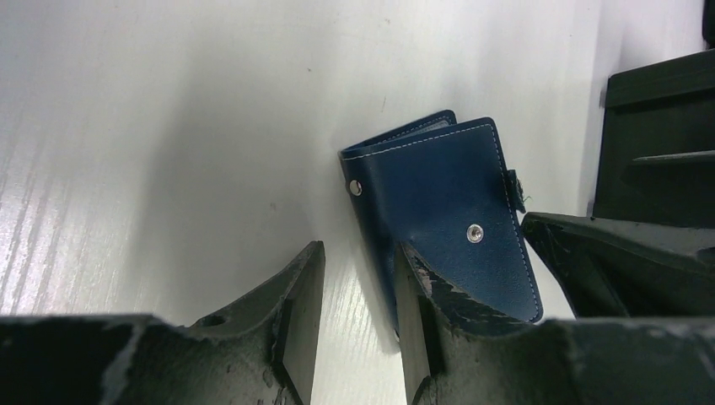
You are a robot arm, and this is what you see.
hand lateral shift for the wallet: right by 3 cm
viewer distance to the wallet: 16 cm
